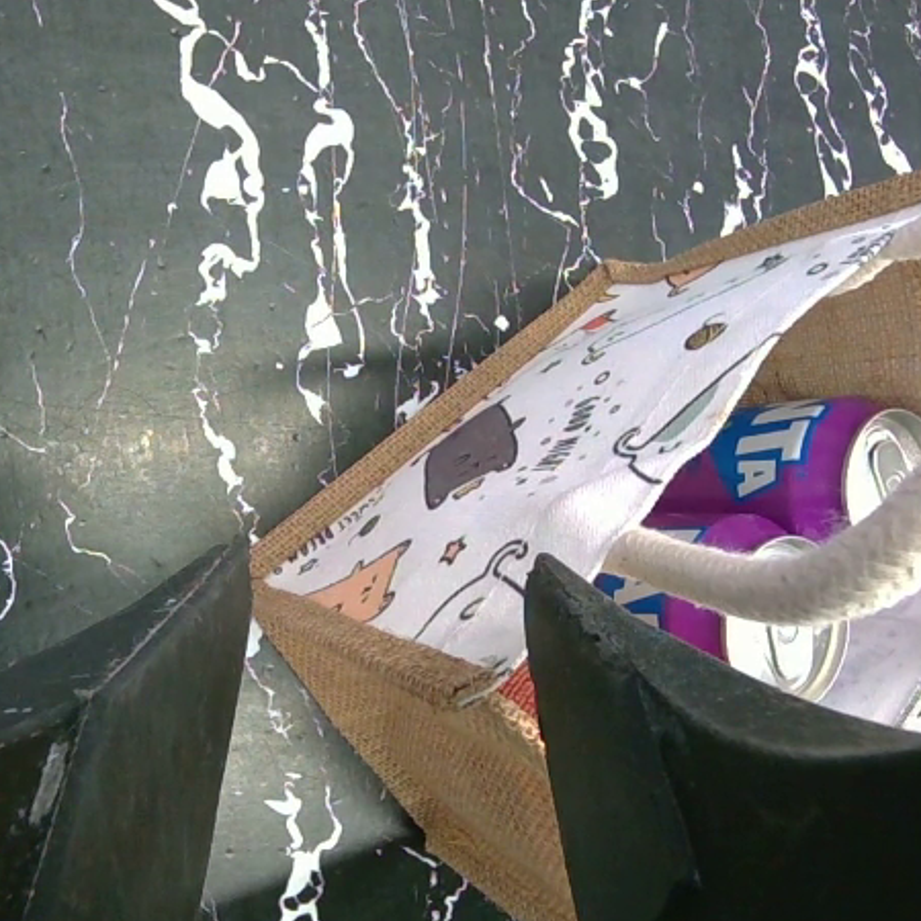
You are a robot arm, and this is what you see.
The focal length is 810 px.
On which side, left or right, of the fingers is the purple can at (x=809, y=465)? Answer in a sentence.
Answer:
With respect to the fingers, the purple can at (x=809, y=465) is located on the right.
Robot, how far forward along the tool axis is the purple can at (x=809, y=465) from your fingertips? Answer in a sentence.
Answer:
Along the gripper's pointing direction, the purple can at (x=809, y=465) lies ahead of the fingertips by 8.6 cm.
